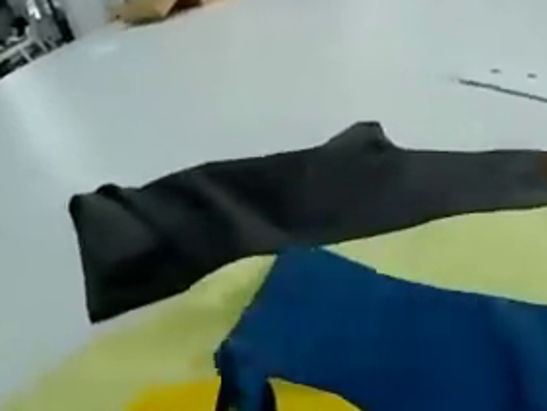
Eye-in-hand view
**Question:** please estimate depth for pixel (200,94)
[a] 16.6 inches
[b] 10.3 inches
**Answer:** a

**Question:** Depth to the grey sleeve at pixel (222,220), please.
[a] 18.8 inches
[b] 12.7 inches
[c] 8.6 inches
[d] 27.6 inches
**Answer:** c

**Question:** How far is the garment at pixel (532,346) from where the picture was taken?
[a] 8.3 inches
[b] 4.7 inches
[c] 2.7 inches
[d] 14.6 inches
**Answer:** b

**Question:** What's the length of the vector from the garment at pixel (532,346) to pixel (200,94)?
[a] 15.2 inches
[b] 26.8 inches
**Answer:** a

